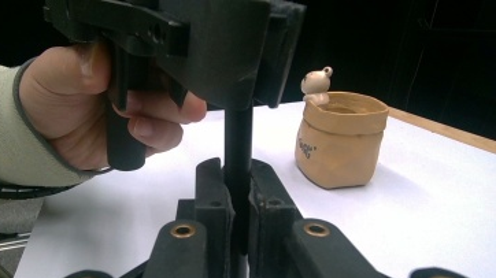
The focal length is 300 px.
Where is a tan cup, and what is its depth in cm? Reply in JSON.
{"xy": [343, 125], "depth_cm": 25.5}
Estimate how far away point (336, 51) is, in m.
1.08
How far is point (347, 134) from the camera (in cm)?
25.8
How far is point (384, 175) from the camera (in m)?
0.31
